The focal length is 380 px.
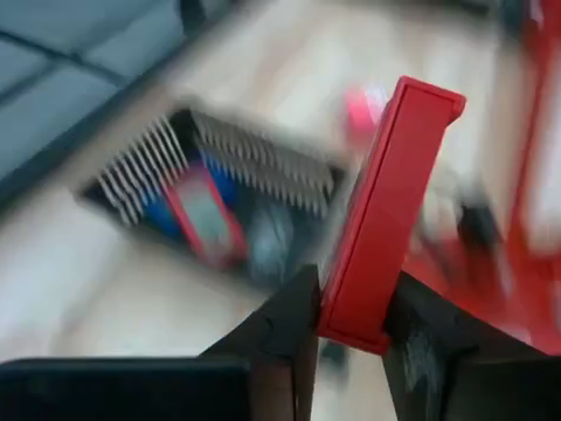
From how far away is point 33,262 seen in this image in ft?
0.918

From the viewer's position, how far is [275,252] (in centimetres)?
26.5

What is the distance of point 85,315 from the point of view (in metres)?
0.257

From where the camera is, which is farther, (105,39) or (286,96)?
(105,39)

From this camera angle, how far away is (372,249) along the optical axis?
82mm

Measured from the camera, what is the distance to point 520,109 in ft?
1.285

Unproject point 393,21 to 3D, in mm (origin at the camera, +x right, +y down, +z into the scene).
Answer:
(153, -256, 501)

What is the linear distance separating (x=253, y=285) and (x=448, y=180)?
205 millimetres

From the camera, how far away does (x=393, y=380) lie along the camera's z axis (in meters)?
0.081

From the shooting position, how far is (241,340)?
0.064 metres

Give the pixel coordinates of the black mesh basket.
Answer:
(229,192)

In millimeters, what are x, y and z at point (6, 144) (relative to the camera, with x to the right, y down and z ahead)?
(-1068, -258, 1569)

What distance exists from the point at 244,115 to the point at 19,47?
212.5 centimetres

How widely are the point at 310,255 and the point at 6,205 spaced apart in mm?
233

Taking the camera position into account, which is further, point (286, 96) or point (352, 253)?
point (286, 96)

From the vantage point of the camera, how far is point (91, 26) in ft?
6.766

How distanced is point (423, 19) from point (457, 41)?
0.065 meters

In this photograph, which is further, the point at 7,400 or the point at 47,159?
the point at 47,159

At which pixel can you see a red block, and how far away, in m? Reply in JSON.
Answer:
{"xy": [387, 216], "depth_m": 0.082}
